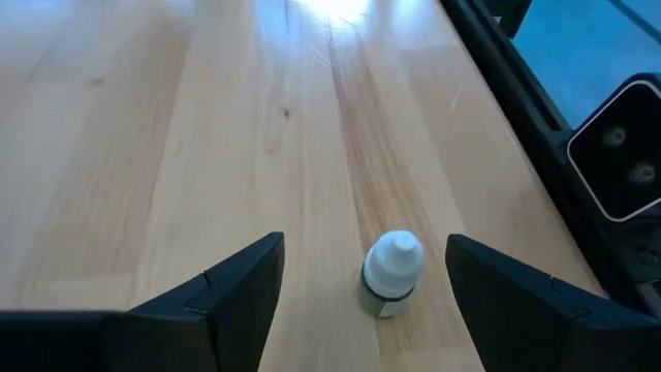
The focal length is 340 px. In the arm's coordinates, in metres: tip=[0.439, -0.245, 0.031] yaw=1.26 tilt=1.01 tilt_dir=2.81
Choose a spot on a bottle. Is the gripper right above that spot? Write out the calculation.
Bottle: at (392, 274)
Spot straight below the gripper: (360, 266)
Error right in the picture ≈ 0.007 m
Error up in the picture ≈ -0.011 m
Picture right, in the arm's axes = (cos(yaw), sin(yaw)) = (cos(1.26), sin(1.26)) = (0.306, 0.952)
Picture up, in the arm's axes = (-sin(yaw), cos(yaw)) = (-0.952, 0.306)
Move = error right · picture right + error up · picture up = 0.007 · (0.306, 0.952) + (-0.011) · (-0.952, 0.306) = (0.013, 0.003) m
New position = tip + move = (0.439, -0.245) + (0.013, 0.003) = (0.452, -0.242) m
Distance to move = √(0.013² + 0.003²) = 0.013 m
Lined up (within 0.02 m)? 0.013 < 0.02, so yes
